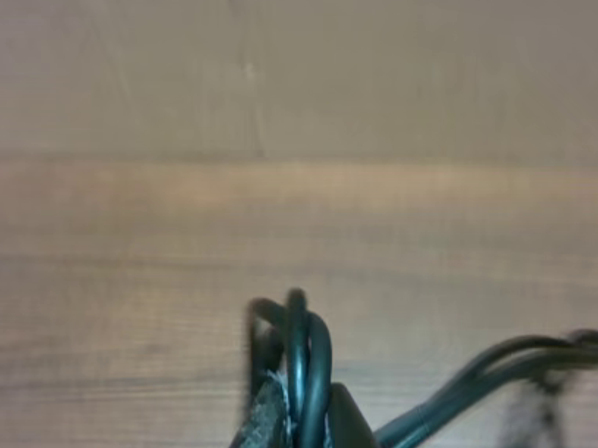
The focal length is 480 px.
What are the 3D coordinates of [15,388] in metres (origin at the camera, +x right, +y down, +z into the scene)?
(-0.234, 0.136, 0.399)

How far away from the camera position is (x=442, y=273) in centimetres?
42.3

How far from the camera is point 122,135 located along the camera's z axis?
1.925ft

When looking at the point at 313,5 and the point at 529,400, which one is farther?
the point at 313,5

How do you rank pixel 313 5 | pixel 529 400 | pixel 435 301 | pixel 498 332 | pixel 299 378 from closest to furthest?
pixel 299 378 → pixel 529 400 → pixel 498 332 → pixel 435 301 → pixel 313 5

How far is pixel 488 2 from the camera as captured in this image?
1.332 ft

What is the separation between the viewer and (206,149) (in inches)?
22.79

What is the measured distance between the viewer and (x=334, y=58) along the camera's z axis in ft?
1.544

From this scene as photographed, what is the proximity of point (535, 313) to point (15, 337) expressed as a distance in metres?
0.453

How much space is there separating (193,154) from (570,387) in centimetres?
46.0

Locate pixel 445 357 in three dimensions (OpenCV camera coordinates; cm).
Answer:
(11.5, 10.5, 36.7)

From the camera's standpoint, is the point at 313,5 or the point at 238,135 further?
the point at 238,135

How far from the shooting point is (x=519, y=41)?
1.395 feet

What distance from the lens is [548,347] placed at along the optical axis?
1.185ft

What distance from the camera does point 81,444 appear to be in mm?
358

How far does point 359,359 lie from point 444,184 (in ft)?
0.731

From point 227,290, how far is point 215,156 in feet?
0.667

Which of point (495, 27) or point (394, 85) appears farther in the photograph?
point (394, 85)

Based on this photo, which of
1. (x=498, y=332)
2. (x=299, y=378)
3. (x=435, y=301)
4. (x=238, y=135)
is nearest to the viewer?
(x=299, y=378)

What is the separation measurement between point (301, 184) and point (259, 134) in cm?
7.9

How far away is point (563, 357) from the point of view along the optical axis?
1.161 ft

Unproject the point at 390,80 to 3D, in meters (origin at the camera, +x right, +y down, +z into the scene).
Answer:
(0.092, -0.144, 0.476)

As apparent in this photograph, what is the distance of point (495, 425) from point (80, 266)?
0.404 m
